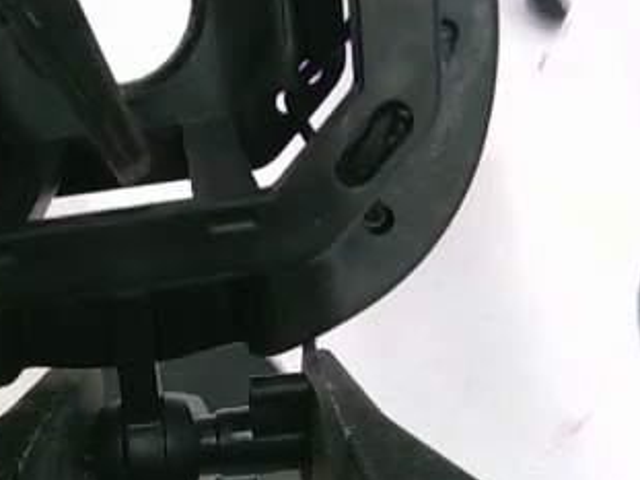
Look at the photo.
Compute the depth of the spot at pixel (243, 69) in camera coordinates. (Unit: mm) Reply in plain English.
The spot at pixel (243, 69) lies at roughly 127 millimeters from the camera.
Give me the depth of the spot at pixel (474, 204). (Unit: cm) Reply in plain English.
The z-distance from the camera to the spot at pixel (474, 204) is 39.8 centimeters.
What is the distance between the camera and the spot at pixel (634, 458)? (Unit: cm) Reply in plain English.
Along the camera's viewing axis, the spot at pixel (634, 458) is 38.4 centimeters out.
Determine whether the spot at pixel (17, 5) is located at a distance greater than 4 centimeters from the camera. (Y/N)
Y
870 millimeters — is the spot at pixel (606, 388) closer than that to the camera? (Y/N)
Y
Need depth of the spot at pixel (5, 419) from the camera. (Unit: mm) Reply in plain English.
The range from the camera to the spot at pixel (5, 419) is 103 millimeters.
